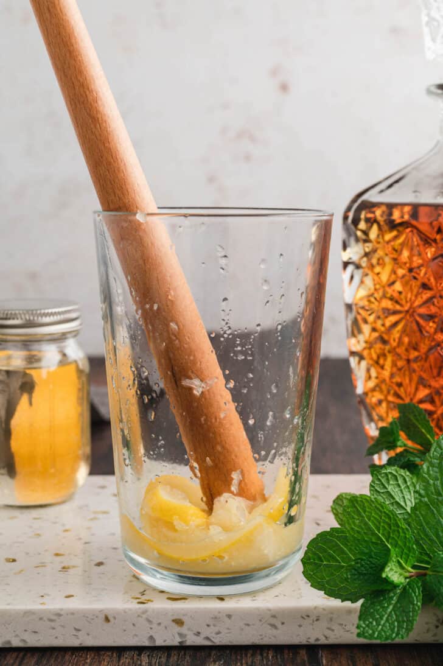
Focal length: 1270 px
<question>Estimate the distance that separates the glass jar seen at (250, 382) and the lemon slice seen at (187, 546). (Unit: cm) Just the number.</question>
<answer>6.5</answer>
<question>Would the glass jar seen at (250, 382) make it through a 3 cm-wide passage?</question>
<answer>Nope.</answer>
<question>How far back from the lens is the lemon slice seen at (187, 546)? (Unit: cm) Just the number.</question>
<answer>46.4</answer>
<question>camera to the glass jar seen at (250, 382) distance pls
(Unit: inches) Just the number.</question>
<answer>18.0</answer>
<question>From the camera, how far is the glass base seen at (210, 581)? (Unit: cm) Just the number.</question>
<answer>46.8</answer>
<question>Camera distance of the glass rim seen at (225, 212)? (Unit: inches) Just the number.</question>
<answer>18.4</answer>
